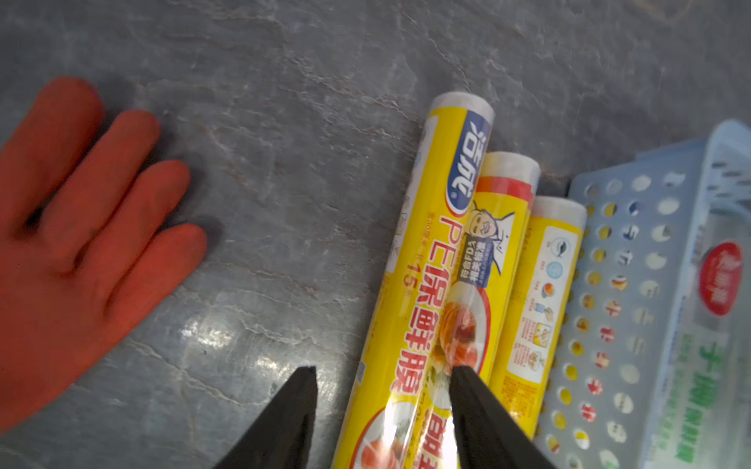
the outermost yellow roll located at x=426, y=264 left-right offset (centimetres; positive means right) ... 3
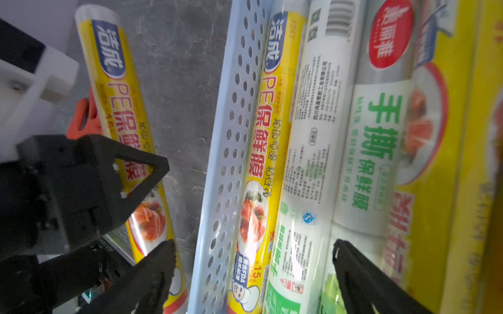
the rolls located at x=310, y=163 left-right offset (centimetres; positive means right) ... 4
